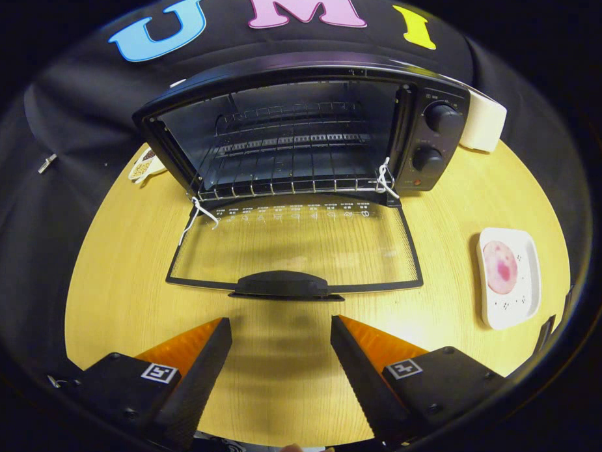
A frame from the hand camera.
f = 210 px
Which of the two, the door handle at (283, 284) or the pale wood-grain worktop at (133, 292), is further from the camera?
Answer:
the pale wood-grain worktop
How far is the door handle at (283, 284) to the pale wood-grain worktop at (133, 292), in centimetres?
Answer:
roughly 24.8 cm
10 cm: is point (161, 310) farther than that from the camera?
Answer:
yes
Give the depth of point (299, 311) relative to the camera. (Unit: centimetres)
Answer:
roughly 20.5 cm
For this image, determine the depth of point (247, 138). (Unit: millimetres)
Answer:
roughly 334 mm
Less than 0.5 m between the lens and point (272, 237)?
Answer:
yes
